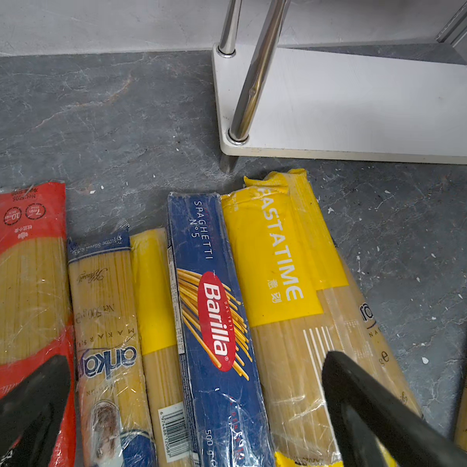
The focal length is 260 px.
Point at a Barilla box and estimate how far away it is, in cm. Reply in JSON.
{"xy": [225, 409], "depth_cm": 21.5}
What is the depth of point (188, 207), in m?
0.297
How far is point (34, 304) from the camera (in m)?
0.261
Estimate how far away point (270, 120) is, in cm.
35.9
